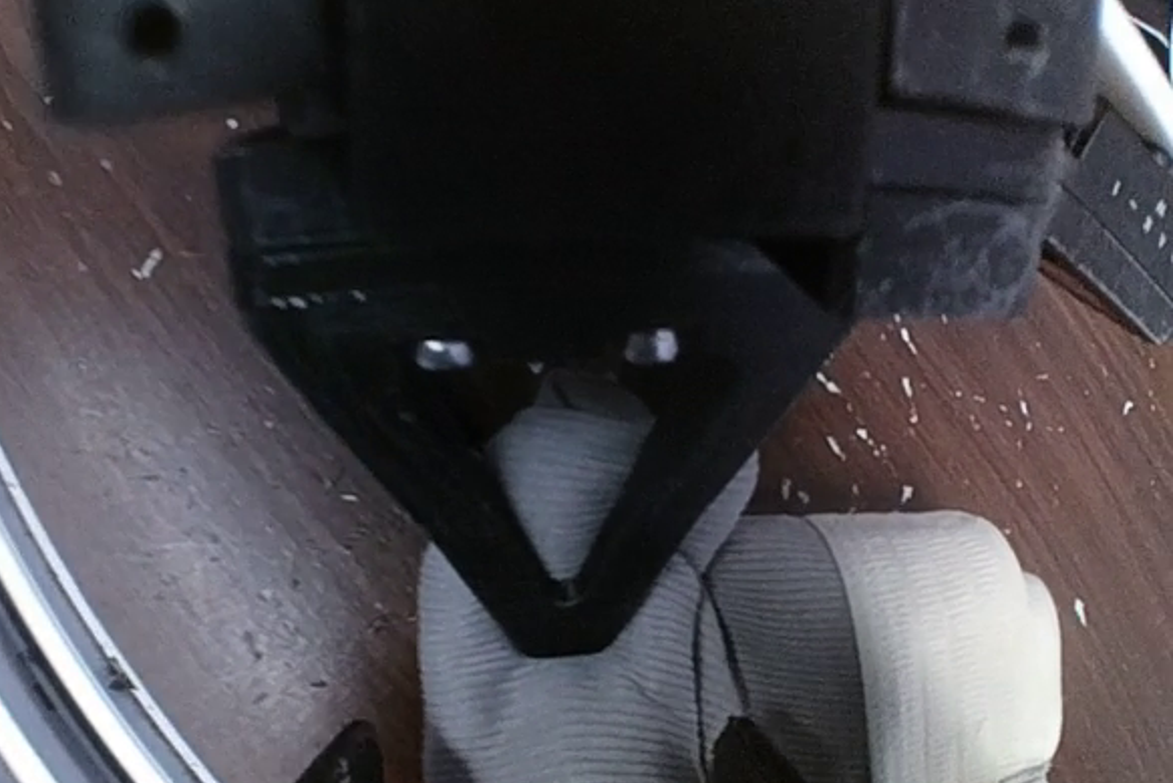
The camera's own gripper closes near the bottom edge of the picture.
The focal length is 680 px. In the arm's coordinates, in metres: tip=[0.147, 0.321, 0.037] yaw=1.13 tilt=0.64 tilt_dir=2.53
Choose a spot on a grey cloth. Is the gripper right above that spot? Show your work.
Grey cloth: pixel (570, 737)
Going straight down, the gripper lands at: (541, 740)
Error right in the picture ≈ 0.005 m
Error up in the picture ≈ 0.001 m
Picture right, in the arm's axes = (cos(yaw), sin(yaw)) = (cos(1.13), sin(1.13)) = (0.427, 0.904)
Picture up, in the arm's axes = (-sin(yaw), cos(yaw)) = (-0.904, 0.427)
Move = error right × picture right + error up × picture up = 0.005 × (0.427, 0.904) + 0.001 × (-0.904, 0.427) = (0.001, 0.005) m
New position = tip + move = (0.147, 0.321) + (0.001, 0.005) = (0.148, 0.326) m
Distance to move = √(0.001² + 0.005²) = 0.005 m
Lined up (within 0.02 m)? 0.005 < 0.02, so yes
